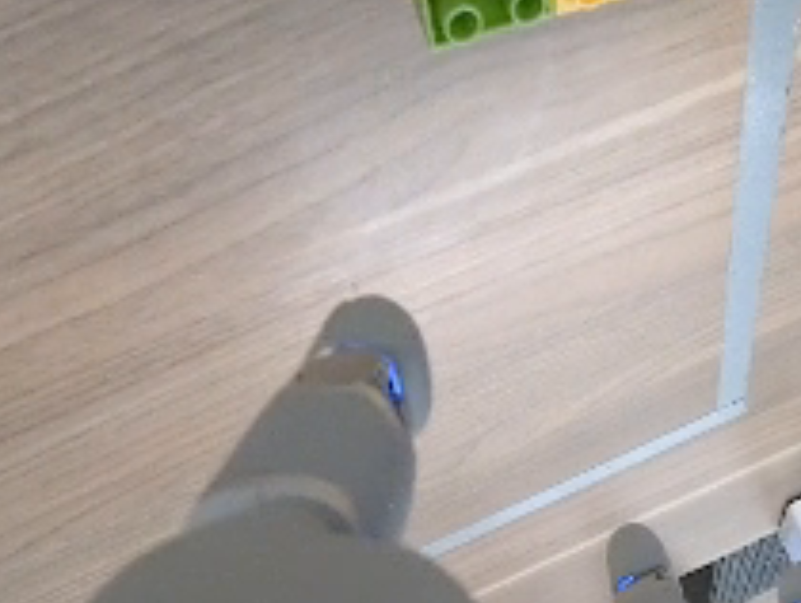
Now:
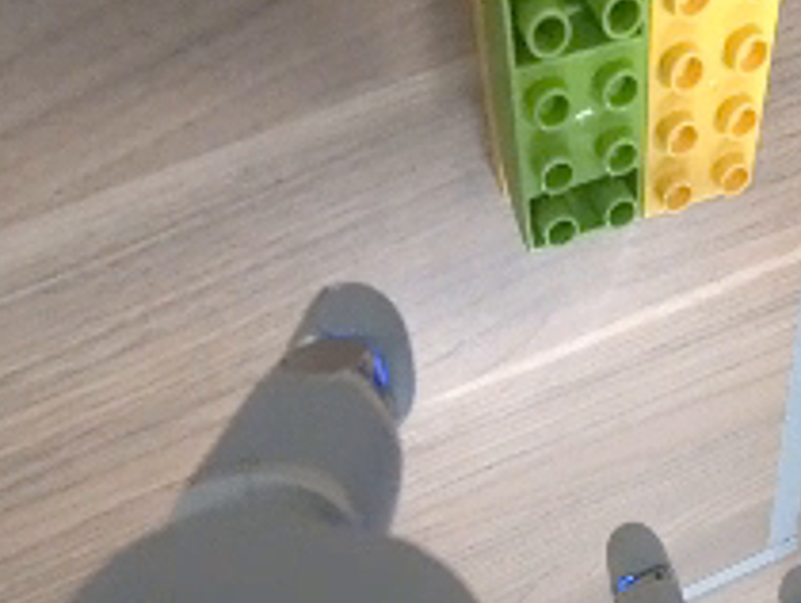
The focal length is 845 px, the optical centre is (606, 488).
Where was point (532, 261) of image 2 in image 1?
[445, 72]
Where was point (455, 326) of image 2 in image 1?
[368, 147]
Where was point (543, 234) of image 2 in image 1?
[443, 27]
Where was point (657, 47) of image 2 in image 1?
out of view
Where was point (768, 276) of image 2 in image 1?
[705, 103]
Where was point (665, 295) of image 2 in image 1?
[595, 121]
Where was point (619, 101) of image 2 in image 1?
out of view
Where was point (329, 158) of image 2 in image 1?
out of view
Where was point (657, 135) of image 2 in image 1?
out of view
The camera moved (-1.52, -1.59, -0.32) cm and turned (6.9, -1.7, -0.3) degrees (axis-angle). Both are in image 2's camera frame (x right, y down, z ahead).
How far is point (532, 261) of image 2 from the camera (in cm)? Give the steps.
Match in image 1: (445, 72)
Lens distortion: small, but non-square pixels can throw off triangulation
Estimated depth ≈ 26.2 cm
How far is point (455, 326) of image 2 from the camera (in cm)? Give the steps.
Match in image 1: (368, 147)
Lens distortion: small, but non-square pixels can throw off triangulation
Estimated depth ≈ 27.0 cm
